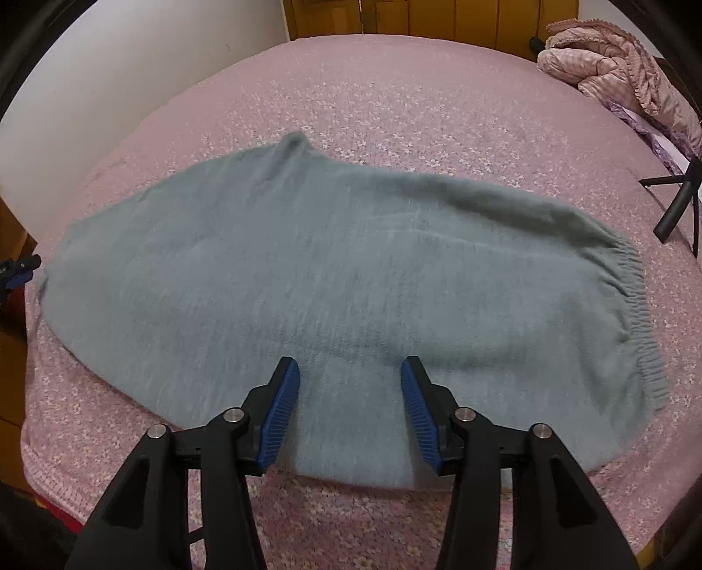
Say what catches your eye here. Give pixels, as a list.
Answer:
- elastic waistband [636,307]
- tripod [678,197]
- crumpled pink quilt [614,62]

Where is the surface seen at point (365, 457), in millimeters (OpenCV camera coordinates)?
(7, 70, 102)

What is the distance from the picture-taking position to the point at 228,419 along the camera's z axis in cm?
7.2

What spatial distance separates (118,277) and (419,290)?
0.225 meters

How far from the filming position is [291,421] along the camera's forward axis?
0.366ft

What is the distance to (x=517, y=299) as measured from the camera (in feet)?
0.403

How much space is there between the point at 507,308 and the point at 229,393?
0.147 m

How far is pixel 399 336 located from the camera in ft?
0.401

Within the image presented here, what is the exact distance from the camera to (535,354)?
4.30 inches

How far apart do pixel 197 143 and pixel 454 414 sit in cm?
38.8

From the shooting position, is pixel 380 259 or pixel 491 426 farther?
pixel 380 259

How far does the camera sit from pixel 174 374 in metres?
0.126

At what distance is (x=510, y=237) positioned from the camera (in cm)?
14.0

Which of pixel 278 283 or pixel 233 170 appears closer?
pixel 278 283

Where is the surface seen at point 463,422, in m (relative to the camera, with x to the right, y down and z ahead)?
(0.035, 0.038, 0.071)

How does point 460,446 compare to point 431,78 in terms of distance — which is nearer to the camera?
point 460,446

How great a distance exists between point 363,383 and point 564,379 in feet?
0.350

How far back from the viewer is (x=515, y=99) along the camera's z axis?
0.284 metres
